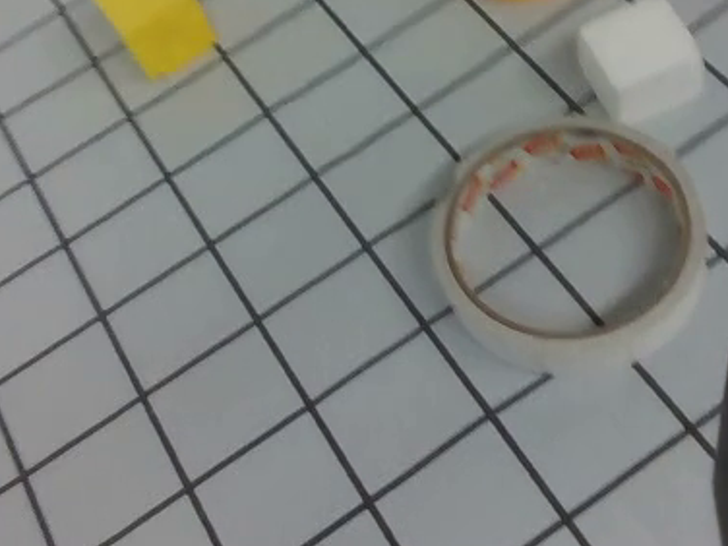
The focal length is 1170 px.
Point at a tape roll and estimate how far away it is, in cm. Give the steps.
Pixel: (597, 142)
Opposite edges: (434, 263), (703, 226)
Size in pixels = √((703 − 434)² + (263 − 226)²) = 272 px
True size ≈ 9.0 cm
Depth = focal length × true size / size in pixels = 1170 × 9.0 / 272 = 38.7 cm
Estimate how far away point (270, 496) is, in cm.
38.7
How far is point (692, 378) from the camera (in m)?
0.377
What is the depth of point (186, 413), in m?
0.412
